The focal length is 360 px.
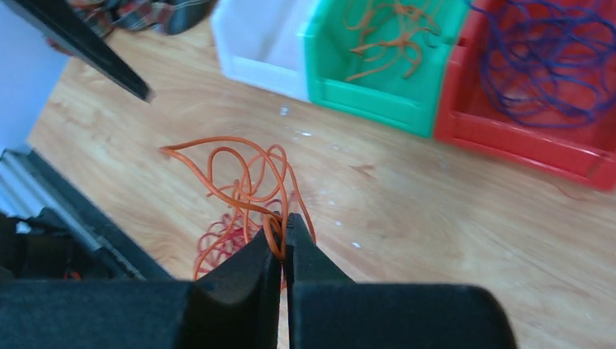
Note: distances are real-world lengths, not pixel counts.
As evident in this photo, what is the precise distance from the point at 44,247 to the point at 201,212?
0.715ft

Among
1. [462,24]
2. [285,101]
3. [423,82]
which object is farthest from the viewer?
[285,101]

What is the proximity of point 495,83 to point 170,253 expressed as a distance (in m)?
0.38

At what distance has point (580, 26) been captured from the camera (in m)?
0.28

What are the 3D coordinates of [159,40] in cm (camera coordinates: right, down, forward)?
(-22.1, -19.9, 52.1)

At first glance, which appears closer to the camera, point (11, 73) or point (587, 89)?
point (587, 89)

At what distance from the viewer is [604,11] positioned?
0.915 ft

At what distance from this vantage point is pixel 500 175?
0.942 feet

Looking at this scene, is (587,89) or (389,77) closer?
(587,89)

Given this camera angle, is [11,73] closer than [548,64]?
No

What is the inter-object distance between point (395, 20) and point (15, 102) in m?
0.67

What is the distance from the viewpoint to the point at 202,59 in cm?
47.0

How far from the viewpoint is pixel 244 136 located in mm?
409

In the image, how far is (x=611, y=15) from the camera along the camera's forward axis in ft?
0.91

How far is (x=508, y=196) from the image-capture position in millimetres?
281

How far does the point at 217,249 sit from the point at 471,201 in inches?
10.10

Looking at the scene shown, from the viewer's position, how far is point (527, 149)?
9.84 inches

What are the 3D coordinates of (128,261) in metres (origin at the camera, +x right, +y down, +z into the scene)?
(-0.230, 0.112, 0.448)

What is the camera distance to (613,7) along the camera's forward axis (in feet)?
0.91

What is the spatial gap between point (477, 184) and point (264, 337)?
10.78 inches

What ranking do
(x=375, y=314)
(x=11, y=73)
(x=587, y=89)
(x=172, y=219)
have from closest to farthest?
(x=375, y=314) → (x=587, y=89) → (x=172, y=219) → (x=11, y=73)

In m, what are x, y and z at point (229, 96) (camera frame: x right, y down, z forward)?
(-0.096, -0.096, 0.434)

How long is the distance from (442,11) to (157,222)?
393 mm
